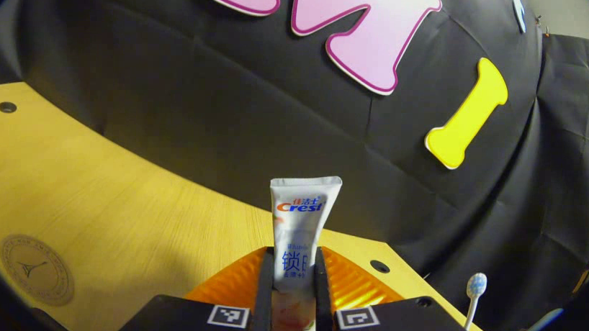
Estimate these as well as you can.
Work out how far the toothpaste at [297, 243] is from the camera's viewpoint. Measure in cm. 12.4 cm, roughly.
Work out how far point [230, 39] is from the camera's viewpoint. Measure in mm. That's 276 mm.
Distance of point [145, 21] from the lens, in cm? Depth: 22.8 cm.
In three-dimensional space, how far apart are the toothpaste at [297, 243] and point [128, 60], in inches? My estimate is 14.9 in.
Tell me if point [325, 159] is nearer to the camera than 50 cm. yes
